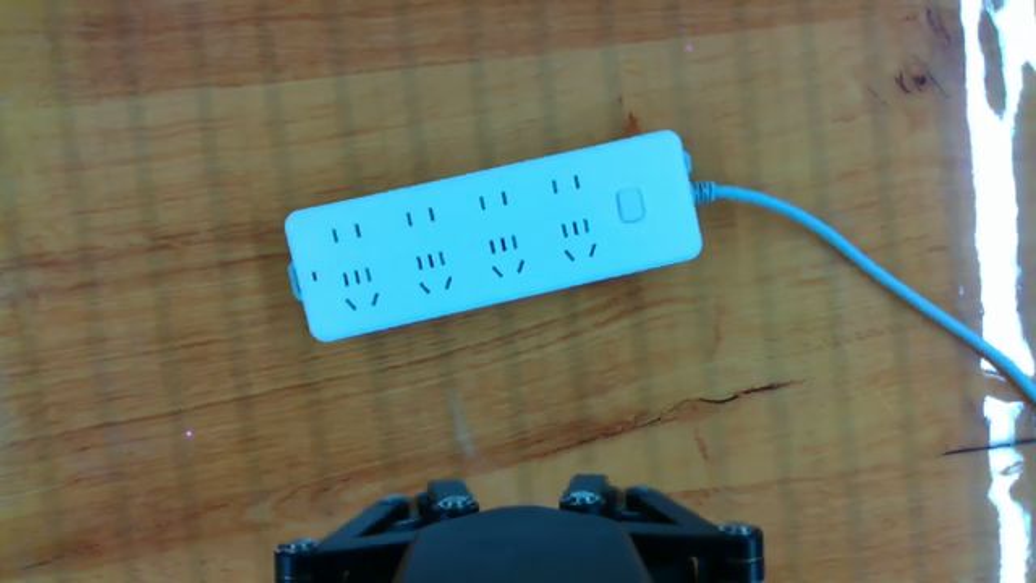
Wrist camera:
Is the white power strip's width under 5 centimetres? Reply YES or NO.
NO
